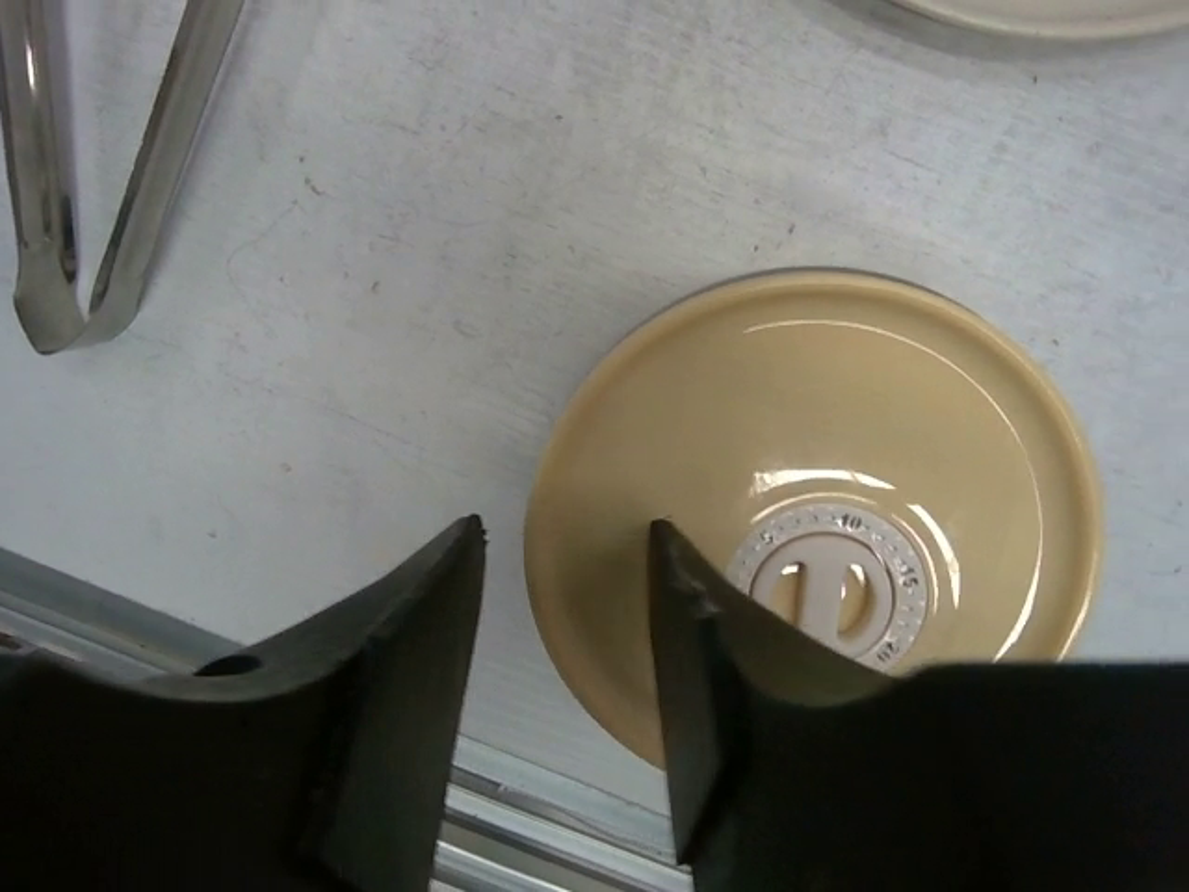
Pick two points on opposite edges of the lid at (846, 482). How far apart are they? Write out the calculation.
Physical size ≈ 11.0 cm
Endpoints: (527, 567), (1073, 422)
Size in the image = √((1073 - 527)² + (567 - 422)²) = 565 px
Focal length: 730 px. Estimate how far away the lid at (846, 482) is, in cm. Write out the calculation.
Depth = focal length × physical size / size in the image = 730 × 11.0 / 565 = 14.2 cm
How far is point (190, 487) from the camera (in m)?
0.240
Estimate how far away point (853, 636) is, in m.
0.154
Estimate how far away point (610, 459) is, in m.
0.149
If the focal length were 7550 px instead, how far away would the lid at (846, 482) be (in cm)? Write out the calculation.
Depth = focal length × physical size / size in the image = 7550 × 11.0 / 565 = 147.0 cm
